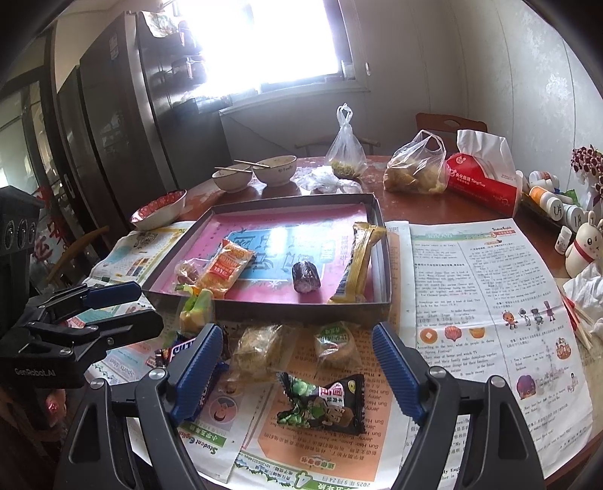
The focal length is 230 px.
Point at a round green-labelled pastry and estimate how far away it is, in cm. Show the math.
Position in the image: (335, 341)
Opposite edges: (315, 350), (355, 343)
Span in pixels = sqrt((355 - 315)^2 + (350 - 343)^2) = 41 px
True span: about 3.3 cm
Depth = focal length * true span / span in pixels = 230 * 3.3 / 41 = 18.5 cm
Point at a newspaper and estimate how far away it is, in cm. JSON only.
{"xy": [482, 287], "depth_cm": 21.4}
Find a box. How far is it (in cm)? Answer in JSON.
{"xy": [302, 307], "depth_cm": 20.1}
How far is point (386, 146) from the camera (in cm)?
115.9
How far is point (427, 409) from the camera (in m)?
0.06
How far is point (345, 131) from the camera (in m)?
0.48
